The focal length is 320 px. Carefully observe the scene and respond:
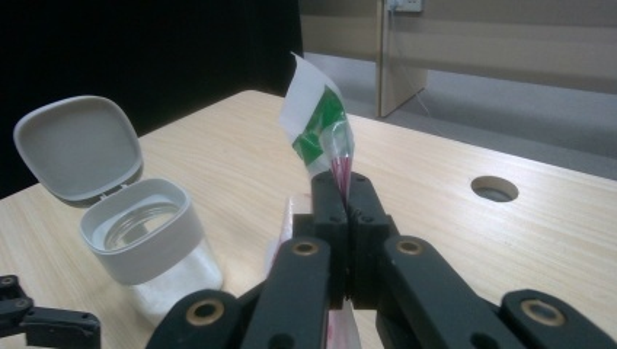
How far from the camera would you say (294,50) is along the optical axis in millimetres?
1417

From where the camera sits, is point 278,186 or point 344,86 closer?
point 278,186

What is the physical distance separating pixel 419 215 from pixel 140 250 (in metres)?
0.273

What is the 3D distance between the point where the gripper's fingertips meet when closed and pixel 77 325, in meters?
0.178

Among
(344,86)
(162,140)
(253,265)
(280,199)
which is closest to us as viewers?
(253,265)

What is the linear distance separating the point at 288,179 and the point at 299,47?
114.2cm

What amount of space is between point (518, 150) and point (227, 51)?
4.491ft

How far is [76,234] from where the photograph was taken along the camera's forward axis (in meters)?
0.381

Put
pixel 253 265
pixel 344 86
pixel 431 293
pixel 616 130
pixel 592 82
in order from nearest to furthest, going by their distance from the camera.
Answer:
pixel 431 293, pixel 253 265, pixel 592 82, pixel 616 130, pixel 344 86

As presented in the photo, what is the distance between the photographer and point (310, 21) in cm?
181.7

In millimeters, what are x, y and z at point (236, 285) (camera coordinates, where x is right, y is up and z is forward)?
(-68, -106, 298)

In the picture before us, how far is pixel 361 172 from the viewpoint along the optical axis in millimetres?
424

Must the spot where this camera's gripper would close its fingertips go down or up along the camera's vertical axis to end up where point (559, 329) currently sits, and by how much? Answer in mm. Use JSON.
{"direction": "down", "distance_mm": 18}

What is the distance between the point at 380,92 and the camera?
5.770 feet

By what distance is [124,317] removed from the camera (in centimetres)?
28.4

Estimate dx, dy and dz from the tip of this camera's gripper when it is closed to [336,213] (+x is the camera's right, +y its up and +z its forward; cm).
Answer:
(-0.1, -0.4, -2.9)

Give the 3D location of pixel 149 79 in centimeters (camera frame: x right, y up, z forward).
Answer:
(-54.6, 32.7, 108.3)

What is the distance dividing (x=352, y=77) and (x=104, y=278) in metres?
2.299

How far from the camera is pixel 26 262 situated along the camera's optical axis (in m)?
0.353

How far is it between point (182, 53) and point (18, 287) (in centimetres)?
111.2

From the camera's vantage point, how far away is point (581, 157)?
54.13 inches

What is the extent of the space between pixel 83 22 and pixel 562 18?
5.444 ft

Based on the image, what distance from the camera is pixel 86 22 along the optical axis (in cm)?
90.3

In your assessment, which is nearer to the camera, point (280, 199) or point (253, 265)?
point (253, 265)

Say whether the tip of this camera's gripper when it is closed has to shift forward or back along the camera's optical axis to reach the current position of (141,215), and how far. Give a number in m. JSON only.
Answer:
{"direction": "forward", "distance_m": 0.160}

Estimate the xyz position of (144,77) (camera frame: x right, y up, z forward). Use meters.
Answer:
(-0.555, 0.329, 1.071)

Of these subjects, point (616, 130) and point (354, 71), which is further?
point (354, 71)
